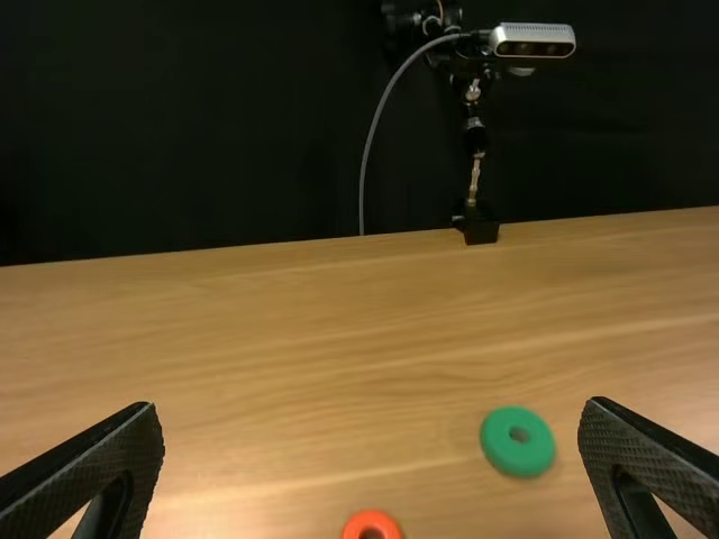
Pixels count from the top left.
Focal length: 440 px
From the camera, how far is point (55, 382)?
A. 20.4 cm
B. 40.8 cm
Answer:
B.
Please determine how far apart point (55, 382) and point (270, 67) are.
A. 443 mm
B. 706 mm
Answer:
A.
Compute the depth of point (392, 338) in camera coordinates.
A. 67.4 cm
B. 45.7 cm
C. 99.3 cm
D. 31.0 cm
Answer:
B.
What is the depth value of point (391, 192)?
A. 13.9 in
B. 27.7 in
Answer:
B.
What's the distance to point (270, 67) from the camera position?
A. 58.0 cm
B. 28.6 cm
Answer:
A.
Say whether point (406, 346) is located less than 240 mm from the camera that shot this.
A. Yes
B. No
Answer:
B.
